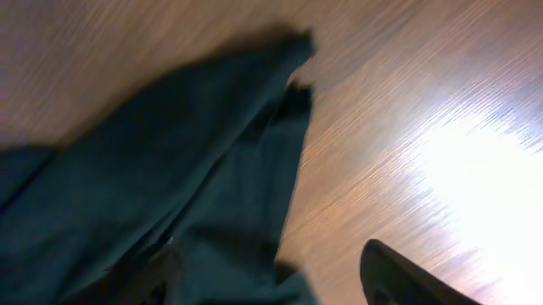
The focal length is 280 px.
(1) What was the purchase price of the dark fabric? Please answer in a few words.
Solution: Cannot be determined from the photo.
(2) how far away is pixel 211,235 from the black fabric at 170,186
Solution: 6 cm
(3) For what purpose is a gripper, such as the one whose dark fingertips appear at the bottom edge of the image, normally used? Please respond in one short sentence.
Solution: It is normally used to grasp and hold objects.
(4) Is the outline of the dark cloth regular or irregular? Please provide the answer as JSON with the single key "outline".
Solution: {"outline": "irregular"}
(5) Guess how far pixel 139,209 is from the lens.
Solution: 27 cm
